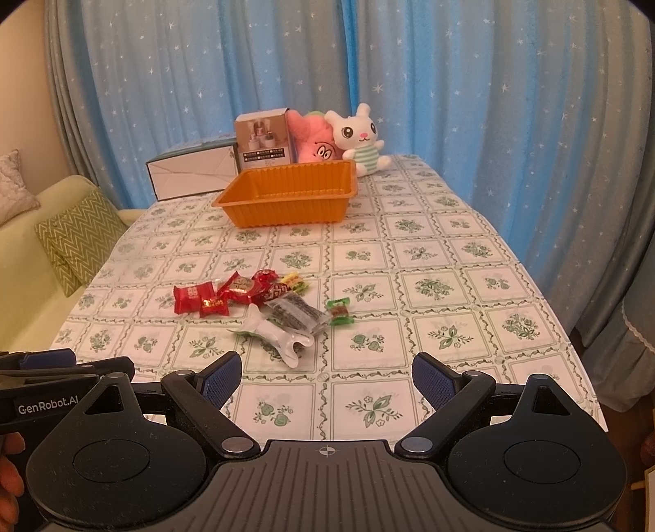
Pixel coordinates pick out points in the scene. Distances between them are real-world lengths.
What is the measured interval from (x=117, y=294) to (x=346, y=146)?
613mm

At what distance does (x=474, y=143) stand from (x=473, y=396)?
1.03 m

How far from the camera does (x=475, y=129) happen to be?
2.721 feet

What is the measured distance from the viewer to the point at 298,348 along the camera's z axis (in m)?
0.36

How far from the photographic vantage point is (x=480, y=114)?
0.79 m

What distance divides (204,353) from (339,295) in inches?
7.74

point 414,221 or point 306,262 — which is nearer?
point 306,262

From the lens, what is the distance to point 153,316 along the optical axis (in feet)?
1.37

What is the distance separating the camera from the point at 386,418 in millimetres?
277

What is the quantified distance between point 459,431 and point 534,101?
1064mm

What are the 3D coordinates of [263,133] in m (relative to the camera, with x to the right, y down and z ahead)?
(-0.161, -0.382, 0.703)

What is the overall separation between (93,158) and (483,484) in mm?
1830

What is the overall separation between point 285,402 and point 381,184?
573mm

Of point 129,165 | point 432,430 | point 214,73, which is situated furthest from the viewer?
point 129,165

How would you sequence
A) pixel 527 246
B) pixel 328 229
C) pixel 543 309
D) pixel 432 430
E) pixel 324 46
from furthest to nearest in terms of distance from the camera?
pixel 527 246 → pixel 324 46 → pixel 328 229 → pixel 543 309 → pixel 432 430

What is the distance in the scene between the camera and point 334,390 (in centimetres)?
30.9

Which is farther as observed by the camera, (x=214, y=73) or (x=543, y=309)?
(x=214, y=73)

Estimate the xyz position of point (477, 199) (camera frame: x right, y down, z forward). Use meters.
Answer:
(0.543, -0.300, 0.981)

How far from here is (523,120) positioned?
28.06 inches

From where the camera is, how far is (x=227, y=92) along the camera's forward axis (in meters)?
0.93

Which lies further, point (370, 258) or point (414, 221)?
point (414, 221)

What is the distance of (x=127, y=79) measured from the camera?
923 mm

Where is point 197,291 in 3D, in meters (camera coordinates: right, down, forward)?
(-0.187, 0.012, 0.417)
